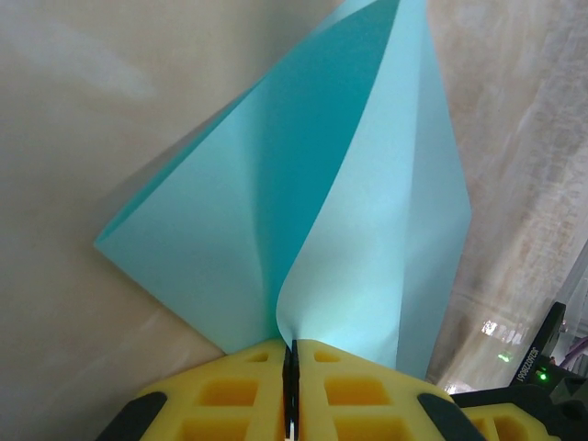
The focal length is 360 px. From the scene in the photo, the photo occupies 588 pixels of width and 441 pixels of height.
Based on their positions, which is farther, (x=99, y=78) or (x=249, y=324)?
(x=249, y=324)

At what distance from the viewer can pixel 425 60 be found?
3.93 inches

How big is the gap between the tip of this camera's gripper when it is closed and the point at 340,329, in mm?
17

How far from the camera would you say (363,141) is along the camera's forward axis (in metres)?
0.09

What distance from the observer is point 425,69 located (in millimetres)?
101

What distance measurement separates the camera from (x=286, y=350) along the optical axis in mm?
83

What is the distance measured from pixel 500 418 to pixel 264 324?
0.11m

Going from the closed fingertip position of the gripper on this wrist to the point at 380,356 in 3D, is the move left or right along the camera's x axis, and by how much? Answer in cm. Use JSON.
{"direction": "right", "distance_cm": 3.1}

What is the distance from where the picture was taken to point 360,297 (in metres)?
0.10

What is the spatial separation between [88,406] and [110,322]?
0.051 feet

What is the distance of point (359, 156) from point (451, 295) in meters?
0.11

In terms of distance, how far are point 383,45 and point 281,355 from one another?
0.239 feet

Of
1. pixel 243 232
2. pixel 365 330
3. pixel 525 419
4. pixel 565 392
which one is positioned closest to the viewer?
pixel 243 232

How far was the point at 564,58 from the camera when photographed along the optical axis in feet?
0.62

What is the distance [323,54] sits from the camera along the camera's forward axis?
73mm

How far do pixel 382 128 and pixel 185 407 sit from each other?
7.3cm

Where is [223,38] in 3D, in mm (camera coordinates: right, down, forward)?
(-11, -31, 61)

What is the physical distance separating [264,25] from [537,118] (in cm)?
18.1

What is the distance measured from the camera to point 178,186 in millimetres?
62

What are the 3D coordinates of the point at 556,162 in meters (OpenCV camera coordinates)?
(0.177, -0.041, 0.236)

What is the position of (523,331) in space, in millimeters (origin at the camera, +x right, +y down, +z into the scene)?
(209, 95, 318)

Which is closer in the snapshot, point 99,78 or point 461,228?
point 99,78

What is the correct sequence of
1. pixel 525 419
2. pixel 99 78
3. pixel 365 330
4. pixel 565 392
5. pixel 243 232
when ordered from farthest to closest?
pixel 565 392
pixel 525 419
pixel 365 330
pixel 243 232
pixel 99 78

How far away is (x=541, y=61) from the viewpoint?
0.551 feet

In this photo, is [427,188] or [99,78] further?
[427,188]

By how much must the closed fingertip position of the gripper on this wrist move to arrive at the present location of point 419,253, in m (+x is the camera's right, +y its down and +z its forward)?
(0.046, -0.024, 0.036)

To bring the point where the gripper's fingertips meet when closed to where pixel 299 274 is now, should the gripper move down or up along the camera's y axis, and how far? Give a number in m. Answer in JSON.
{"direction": "up", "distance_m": 0.022}
